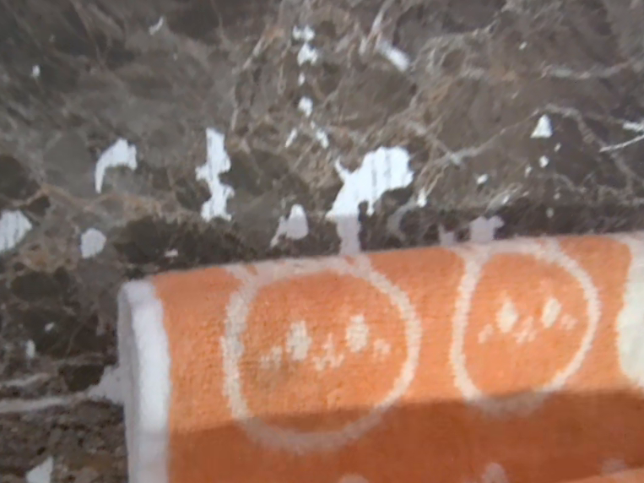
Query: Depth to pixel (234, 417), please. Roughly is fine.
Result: 5 inches
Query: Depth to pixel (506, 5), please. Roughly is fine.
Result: 7 inches
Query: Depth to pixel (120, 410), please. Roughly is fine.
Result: 5 inches
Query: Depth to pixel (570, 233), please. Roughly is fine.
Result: 8 inches
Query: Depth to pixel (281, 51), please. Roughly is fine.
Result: 6 inches
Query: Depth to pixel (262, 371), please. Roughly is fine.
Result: 5 inches
